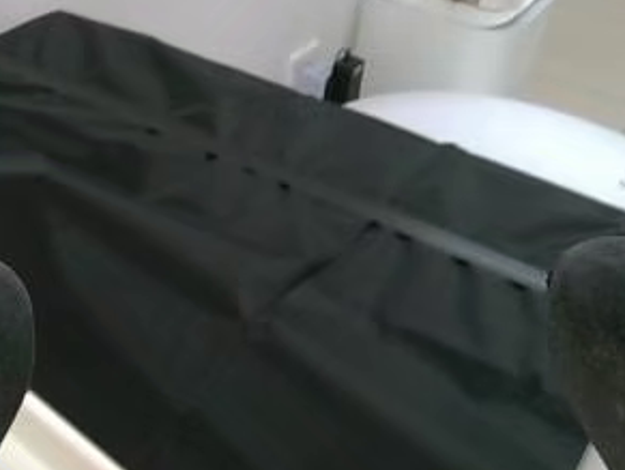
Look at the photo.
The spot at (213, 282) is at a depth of 0.470 m.
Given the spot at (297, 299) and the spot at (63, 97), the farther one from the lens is the spot at (63, 97).
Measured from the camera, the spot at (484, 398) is 0.434 m away.
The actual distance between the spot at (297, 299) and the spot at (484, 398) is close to 0.105 m.
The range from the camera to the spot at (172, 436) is 0.384 m.
